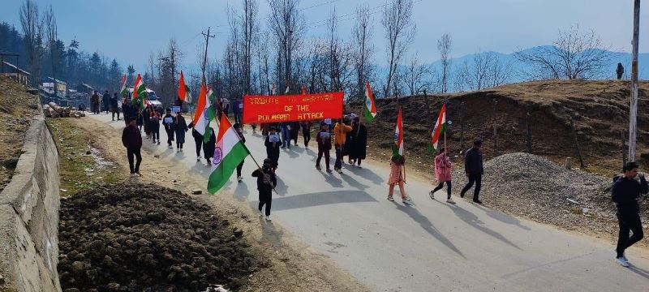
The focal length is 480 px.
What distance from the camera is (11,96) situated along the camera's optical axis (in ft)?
67.5

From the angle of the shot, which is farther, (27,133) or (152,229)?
(27,133)

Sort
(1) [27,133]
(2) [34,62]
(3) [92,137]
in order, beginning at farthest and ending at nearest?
(2) [34,62], (3) [92,137], (1) [27,133]

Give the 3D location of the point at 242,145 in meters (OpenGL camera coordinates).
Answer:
(-1.56, 0.01, -9.20)

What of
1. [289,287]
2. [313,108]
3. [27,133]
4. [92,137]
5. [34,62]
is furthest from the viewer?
[34,62]

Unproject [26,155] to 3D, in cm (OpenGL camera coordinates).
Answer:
(-594, -19, -959)

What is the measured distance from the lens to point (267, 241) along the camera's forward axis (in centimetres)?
882

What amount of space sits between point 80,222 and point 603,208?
467 inches

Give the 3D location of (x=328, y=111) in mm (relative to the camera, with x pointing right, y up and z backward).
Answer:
(142, 1094, -15266)

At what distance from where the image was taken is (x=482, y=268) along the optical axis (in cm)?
781

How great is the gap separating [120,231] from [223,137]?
2501 millimetres

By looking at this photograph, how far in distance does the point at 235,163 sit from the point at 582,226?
7.92 meters

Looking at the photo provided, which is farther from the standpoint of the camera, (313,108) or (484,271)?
(313,108)

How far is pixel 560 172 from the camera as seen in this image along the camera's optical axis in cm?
1475

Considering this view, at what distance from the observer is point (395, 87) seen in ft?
109

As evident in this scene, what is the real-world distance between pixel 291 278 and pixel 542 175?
9.91 meters

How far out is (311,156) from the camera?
17.5 metres

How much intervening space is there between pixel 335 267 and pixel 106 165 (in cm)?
978

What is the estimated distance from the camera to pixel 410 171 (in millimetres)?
17078

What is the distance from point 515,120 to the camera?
21766mm

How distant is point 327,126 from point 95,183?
257 inches

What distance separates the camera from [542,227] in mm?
10570

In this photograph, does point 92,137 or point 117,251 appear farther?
point 92,137
